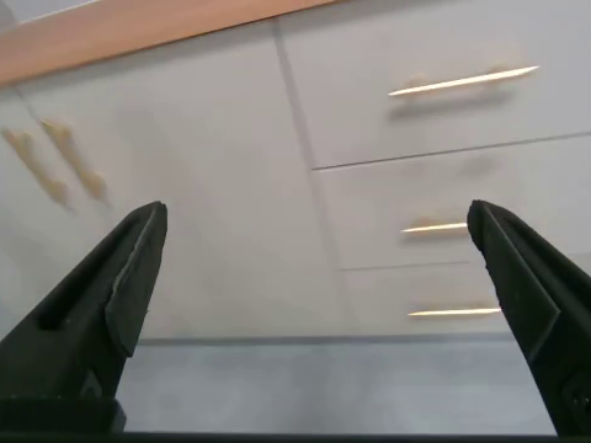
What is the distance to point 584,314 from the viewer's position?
0.084m

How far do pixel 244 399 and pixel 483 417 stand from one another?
1.672 ft

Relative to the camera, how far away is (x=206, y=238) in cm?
76.7

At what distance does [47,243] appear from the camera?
2.739ft

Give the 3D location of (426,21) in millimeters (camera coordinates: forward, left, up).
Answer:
(477, -155, 238)

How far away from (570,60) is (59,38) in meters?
0.678

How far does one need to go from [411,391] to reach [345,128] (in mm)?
597

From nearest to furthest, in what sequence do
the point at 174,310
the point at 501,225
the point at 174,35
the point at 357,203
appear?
the point at 501,225
the point at 174,35
the point at 357,203
the point at 174,310

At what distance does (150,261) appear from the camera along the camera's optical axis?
0.111 metres

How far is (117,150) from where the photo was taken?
0.649 m

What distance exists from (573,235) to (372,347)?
479 millimetres

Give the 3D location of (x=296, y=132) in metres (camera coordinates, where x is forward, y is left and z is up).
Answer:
(0.587, -0.001, 0.130)

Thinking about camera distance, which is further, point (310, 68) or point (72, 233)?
point (72, 233)

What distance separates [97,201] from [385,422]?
2.345 ft

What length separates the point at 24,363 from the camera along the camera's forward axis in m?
0.069

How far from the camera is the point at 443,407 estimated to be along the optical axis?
0.822 m

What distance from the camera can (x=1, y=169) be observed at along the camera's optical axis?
2.320 ft

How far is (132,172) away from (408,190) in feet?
1.504

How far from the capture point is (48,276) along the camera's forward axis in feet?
3.012

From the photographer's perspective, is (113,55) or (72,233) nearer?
(113,55)

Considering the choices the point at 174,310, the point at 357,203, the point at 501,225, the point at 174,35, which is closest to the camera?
the point at 501,225

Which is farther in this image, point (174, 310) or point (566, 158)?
point (174, 310)

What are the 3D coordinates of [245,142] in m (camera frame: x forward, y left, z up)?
(0.609, 0.076, 0.120)
